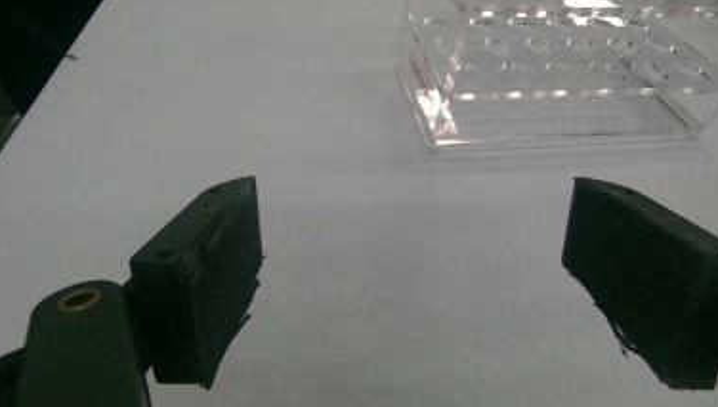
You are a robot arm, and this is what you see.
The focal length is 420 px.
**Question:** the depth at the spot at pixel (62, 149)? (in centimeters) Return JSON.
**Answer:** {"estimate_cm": 18.8}

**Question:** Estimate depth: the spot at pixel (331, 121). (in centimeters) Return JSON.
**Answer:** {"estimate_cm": 21.1}

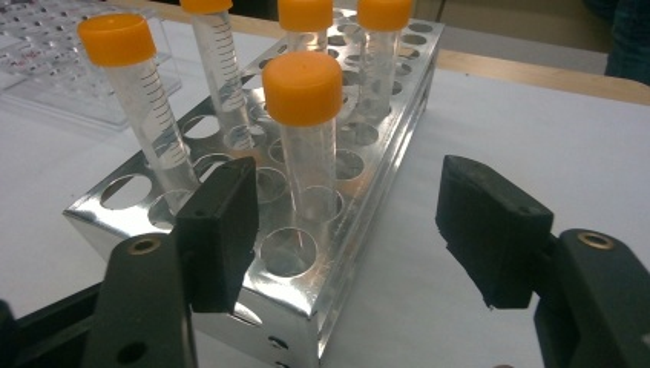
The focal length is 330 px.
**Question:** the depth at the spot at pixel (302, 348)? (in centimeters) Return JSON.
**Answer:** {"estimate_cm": 11.8}

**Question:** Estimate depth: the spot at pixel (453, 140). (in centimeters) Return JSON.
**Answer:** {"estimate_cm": 27.4}

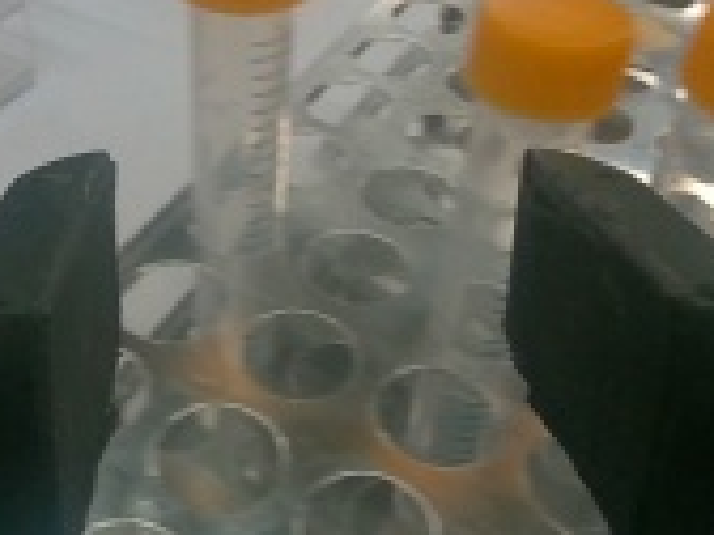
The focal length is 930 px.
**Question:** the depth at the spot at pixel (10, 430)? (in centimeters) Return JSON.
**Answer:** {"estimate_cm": 7.7}

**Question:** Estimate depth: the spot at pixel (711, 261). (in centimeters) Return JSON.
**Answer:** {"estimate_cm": 8.4}

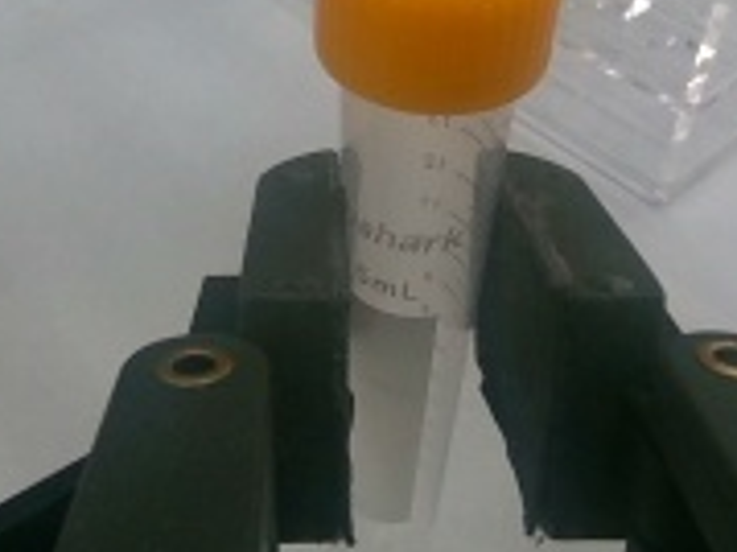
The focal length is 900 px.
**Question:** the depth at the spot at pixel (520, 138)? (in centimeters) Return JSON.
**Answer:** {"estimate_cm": 25.5}

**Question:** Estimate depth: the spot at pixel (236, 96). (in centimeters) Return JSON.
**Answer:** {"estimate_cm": 26.6}

